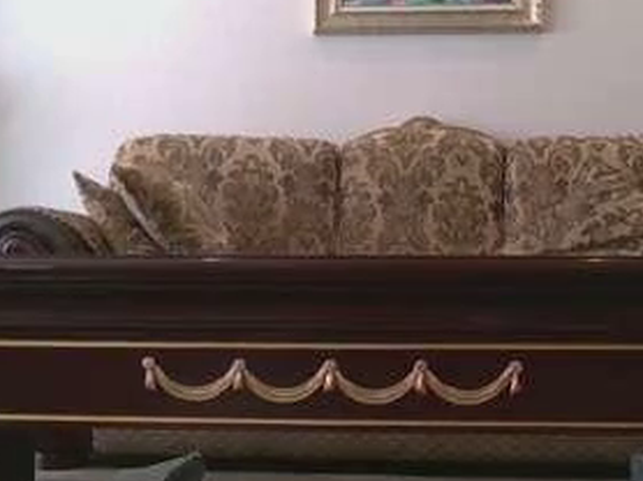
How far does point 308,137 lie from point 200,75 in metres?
0.455

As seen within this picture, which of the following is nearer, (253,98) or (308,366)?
(308,366)

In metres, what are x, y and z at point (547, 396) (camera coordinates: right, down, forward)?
(0.266, 0.184, 1.045)

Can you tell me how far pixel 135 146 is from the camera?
9.849 feet

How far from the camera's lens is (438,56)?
10.461 feet

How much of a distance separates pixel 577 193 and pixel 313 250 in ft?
2.702

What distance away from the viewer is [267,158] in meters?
2.936

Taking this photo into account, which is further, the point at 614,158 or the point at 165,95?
the point at 165,95

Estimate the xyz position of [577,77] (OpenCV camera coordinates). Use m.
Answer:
(0.893, -0.569, 3.123)

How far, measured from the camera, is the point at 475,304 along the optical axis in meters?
1.054

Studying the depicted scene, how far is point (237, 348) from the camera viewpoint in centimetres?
109.4

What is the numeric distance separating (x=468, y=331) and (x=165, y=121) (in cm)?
242.0

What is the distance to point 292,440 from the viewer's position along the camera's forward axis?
88.09 inches

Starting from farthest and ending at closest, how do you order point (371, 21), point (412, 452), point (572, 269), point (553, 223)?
1. point (371, 21)
2. point (553, 223)
3. point (412, 452)
4. point (572, 269)

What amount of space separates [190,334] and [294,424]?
0.166 meters

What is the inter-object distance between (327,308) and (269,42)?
2331 millimetres

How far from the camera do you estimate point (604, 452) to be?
2193 mm

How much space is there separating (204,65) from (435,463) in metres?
1.743

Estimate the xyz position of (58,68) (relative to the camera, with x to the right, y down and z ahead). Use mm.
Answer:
(-948, -625, 3360)

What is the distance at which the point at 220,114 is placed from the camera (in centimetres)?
327.7

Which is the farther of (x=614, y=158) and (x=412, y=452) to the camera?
(x=614, y=158)

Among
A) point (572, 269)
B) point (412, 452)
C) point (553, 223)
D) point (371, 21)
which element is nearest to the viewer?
point (572, 269)

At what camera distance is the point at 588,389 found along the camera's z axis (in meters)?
1.039
